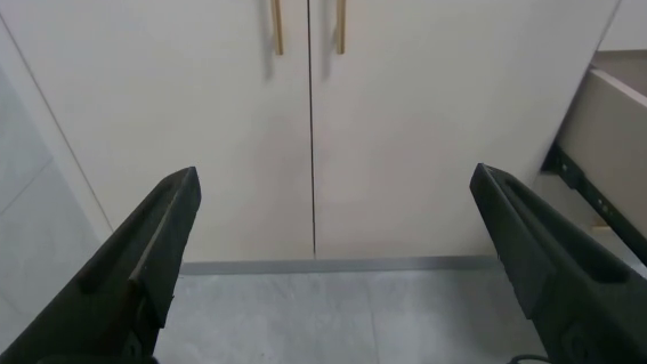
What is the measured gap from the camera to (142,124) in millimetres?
594

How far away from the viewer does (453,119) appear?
0.612 m

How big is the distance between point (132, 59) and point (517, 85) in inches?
22.46

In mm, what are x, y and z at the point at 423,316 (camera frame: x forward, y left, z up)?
(857, -231, -312)

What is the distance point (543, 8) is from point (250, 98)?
423 mm

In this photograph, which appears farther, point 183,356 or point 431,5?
point 183,356

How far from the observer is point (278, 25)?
1.575ft

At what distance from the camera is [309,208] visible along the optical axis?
0.730 m

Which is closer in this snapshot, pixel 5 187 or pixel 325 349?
pixel 5 187

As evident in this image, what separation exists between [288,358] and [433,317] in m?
0.343

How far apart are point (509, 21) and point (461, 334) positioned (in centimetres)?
63.7

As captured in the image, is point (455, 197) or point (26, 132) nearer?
point (26, 132)

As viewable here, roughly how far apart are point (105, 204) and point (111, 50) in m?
0.319

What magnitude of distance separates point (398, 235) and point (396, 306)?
0.203m

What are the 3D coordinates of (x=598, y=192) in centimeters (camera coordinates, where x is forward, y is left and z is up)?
(57.0, -41.4, -1.6)

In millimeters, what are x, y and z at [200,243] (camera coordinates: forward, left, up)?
(777, 263, -131)

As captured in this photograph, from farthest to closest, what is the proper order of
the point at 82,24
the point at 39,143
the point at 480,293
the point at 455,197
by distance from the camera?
1. the point at 480,293
2. the point at 455,197
3. the point at 39,143
4. the point at 82,24

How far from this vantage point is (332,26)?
0.510 m

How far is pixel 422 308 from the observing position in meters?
0.872

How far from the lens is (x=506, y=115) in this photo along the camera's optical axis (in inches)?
24.08

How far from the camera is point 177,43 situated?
51.5cm

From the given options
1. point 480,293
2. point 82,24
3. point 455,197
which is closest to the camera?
point 82,24

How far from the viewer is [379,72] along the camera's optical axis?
555mm
